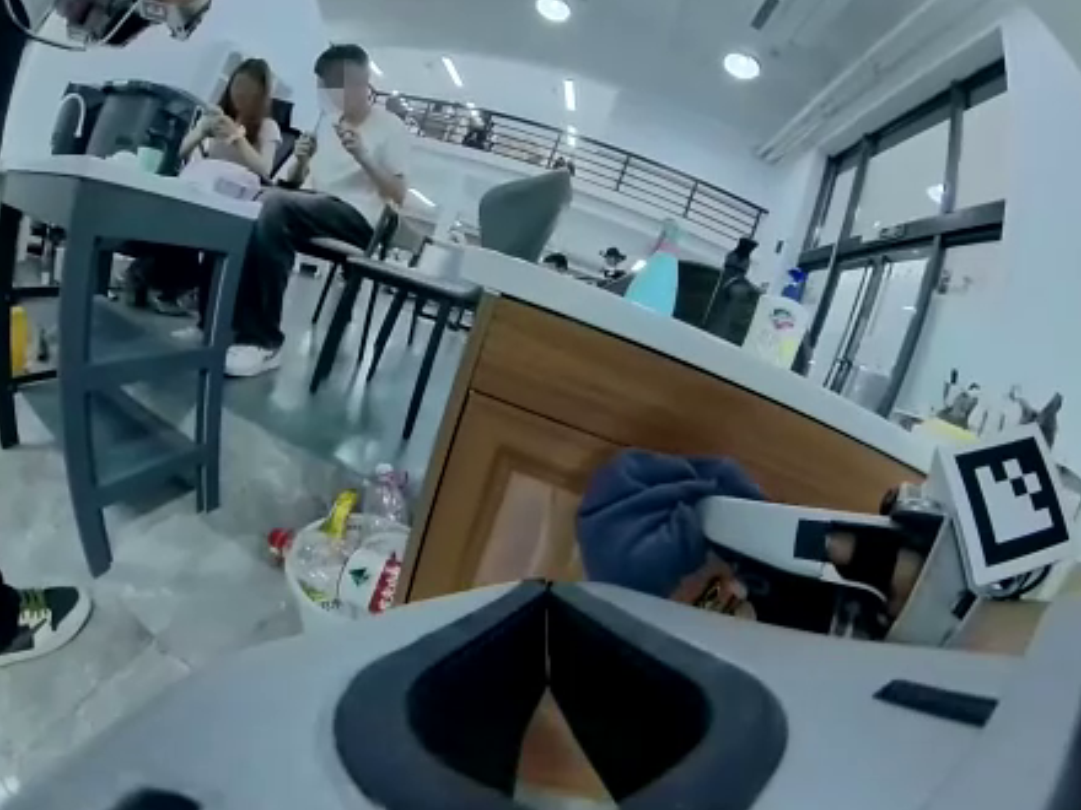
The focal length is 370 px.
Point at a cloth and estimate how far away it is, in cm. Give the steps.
Position in the image: (637, 524)
Edges: (605, 467), (706, 560)
Apparent size = sqrt((706 - 605)**2 + (560 - 467)**2) = 137 px
Physical size ~ 8.0 cm
Depth = focal length * physical size / apparent size = 370 * 8.0 / 137 = 21.6 cm
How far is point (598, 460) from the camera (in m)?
0.276
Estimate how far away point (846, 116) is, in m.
3.281
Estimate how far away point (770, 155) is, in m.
4.745
